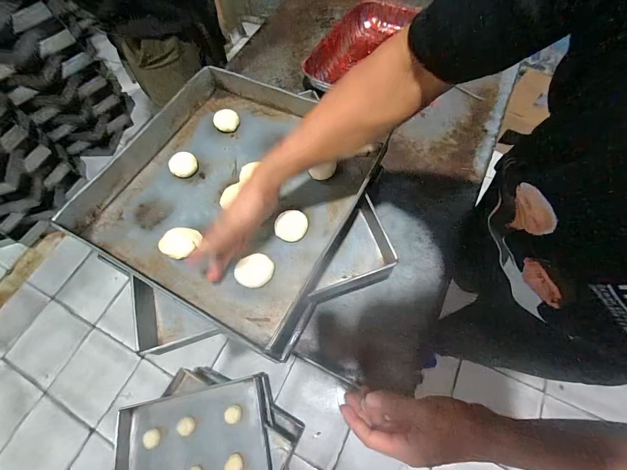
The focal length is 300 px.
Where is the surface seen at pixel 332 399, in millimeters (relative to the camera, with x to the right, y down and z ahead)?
(73, 640, 1164)

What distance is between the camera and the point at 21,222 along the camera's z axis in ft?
4.823

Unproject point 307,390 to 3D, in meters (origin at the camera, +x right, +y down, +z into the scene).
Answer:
(-0.025, 0.616, 1.184)

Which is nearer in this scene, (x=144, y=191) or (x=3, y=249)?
(x=144, y=191)

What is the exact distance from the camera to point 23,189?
1.402m

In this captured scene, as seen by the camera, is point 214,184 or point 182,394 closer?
point 214,184

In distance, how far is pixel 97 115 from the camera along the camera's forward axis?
70.36 inches

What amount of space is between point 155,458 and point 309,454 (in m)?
0.527

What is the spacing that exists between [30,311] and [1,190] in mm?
568

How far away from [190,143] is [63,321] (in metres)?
1.314

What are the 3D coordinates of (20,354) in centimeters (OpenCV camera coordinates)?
(-127.7, 52.2, 130.7)

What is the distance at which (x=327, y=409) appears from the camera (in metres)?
1.164

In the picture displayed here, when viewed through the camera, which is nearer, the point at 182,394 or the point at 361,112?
the point at 361,112

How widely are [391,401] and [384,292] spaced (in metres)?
0.279

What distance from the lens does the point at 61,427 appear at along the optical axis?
1.282 m

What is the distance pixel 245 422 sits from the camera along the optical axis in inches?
38.19

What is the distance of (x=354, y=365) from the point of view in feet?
1.780

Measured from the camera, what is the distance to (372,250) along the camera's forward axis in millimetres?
572

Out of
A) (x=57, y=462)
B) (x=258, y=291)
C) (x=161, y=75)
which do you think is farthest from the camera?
(x=57, y=462)

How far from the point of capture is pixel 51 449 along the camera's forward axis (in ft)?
4.031

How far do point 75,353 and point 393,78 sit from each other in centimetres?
166.4

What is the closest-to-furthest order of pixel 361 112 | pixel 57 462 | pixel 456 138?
1. pixel 361 112
2. pixel 456 138
3. pixel 57 462

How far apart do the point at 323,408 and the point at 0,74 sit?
2051mm
